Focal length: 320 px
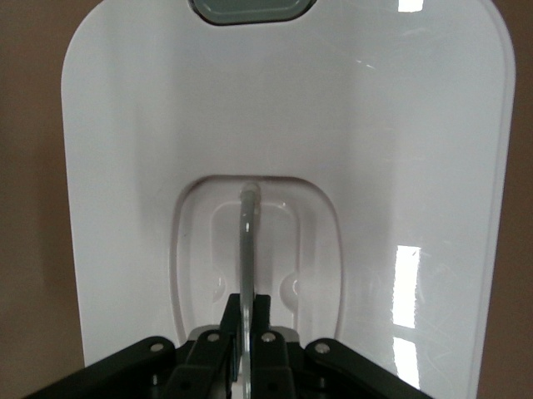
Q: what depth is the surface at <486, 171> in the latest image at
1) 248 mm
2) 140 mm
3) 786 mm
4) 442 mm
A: 2) 140 mm
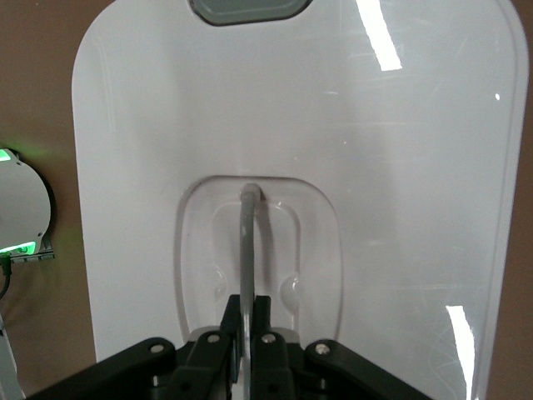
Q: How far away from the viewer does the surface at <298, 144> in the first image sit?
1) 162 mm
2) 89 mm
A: 1) 162 mm
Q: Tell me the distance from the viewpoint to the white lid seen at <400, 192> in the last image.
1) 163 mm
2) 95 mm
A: 1) 163 mm
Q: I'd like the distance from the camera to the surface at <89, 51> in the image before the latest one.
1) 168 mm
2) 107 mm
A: 1) 168 mm
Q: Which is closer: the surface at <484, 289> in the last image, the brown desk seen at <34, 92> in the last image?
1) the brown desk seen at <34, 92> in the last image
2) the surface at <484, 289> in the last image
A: 2) the surface at <484, 289> in the last image
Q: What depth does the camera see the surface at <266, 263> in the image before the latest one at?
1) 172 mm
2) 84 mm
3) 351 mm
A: 1) 172 mm
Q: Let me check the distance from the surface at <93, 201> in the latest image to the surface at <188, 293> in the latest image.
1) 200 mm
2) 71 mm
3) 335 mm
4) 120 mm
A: 2) 71 mm
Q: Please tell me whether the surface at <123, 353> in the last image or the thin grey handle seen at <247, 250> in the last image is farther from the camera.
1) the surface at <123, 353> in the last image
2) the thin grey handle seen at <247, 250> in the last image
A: 2) the thin grey handle seen at <247, 250> in the last image
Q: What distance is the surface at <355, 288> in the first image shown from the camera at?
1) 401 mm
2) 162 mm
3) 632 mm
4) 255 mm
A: 2) 162 mm
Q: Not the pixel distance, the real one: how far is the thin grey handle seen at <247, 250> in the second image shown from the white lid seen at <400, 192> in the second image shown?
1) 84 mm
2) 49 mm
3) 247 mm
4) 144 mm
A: 1) 84 mm
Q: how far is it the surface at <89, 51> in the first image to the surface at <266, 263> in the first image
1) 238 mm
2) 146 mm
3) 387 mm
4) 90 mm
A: 2) 146 mm
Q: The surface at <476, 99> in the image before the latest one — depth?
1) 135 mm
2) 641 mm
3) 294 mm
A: 1) 135 mm
